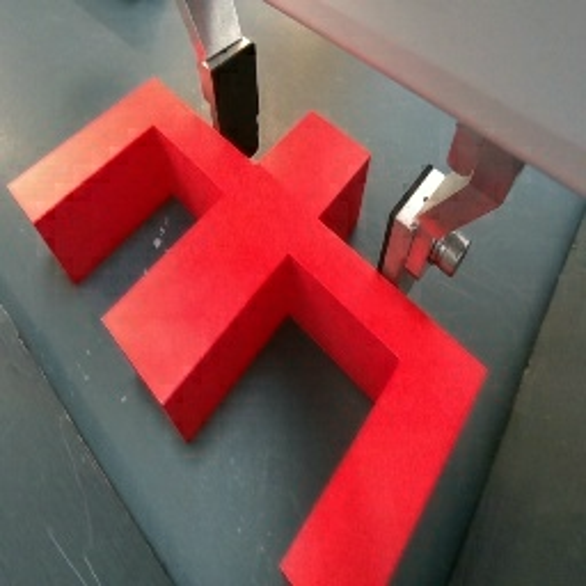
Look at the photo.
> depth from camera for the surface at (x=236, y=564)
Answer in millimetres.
Roughly 106 mm.
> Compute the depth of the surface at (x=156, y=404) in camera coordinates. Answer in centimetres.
That's 12.7 cm.
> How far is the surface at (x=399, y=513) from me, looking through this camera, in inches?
Roughly 3.4 in from the viewpoint.
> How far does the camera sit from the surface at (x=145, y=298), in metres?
It's about 0.112 m away.
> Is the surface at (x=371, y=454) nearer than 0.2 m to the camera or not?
Yes.
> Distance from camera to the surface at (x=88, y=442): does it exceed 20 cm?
No.
